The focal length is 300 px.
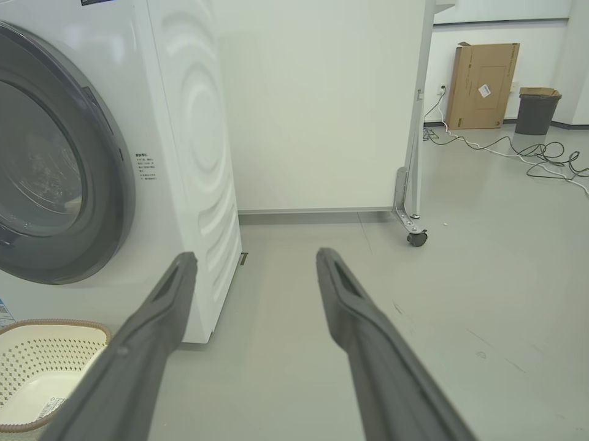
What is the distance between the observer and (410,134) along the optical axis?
1.142 metres

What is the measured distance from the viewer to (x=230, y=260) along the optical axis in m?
0.887

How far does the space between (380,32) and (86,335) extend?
116.7 centimetres

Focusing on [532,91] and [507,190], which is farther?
[532,91]

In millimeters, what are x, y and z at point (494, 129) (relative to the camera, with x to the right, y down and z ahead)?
(1828, -837, 2968)

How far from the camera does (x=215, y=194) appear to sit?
0.727 meters

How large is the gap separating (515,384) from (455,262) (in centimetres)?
44.2

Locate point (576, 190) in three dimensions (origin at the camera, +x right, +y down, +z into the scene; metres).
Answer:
(1.328, -0.141, 1.544)

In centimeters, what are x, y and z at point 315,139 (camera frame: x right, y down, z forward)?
(7.4, -29.5, 112.7)

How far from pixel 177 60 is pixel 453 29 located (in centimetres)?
330.8

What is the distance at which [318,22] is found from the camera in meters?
0.964

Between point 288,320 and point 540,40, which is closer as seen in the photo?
point 288,320

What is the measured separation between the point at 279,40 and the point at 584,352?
3.726 feet

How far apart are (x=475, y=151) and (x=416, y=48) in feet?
5.019

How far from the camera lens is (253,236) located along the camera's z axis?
3.954 feet

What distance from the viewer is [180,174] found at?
537mm

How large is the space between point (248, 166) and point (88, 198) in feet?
2.329

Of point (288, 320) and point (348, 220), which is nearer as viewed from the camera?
point (288, 320)

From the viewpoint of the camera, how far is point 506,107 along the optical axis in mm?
3031

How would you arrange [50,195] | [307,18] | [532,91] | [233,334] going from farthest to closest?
1. [532,91]
2. [307,18]
3. [233,334]
4. [50,195]

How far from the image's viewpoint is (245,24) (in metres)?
0.956

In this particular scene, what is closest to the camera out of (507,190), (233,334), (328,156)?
(233,334)

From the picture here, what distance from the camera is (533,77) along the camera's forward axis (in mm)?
3156
